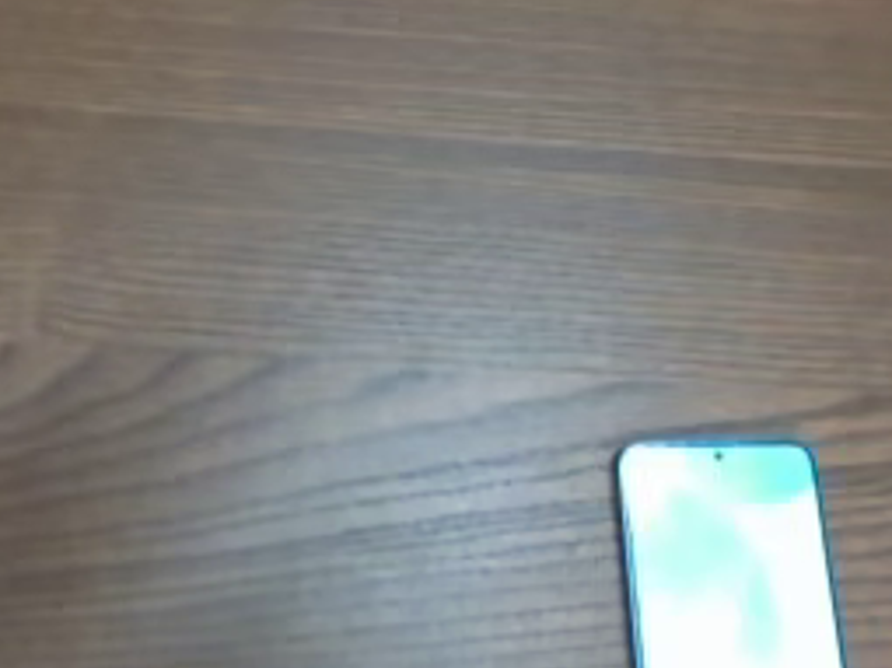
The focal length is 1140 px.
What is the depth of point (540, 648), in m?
0.39
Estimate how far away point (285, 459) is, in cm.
40.0
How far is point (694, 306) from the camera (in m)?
0.44
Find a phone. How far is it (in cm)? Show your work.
Pixel: (729, 564)
Edge pixels: (635, 637), (837, 617)
Size in the image = √((837 − 635)² + (637 − 617)²) = 203 px
True size ≈ 7.5 cm
Depth = focal length × true size ÷ size in the image = 1140 × 7.5 ÷ 203 = 42.1 cm
